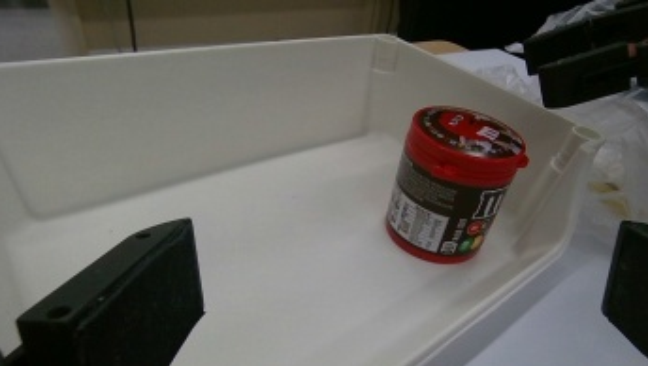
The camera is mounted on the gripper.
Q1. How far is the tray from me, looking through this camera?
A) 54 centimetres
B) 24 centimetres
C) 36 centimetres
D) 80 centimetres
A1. B)

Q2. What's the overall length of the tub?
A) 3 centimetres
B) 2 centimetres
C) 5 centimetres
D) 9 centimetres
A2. D)

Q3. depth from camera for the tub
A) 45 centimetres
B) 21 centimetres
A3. B)

